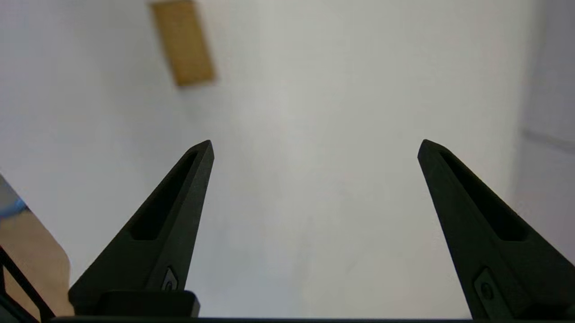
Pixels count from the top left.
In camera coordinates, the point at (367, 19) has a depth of 330 mm.
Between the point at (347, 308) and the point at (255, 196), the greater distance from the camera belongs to the point at (347, 308).
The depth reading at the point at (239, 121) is 325 mm.
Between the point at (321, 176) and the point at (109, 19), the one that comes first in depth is the point at (109, 19).
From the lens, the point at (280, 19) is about 303 mm away.
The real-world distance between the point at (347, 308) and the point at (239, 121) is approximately 364 mm.
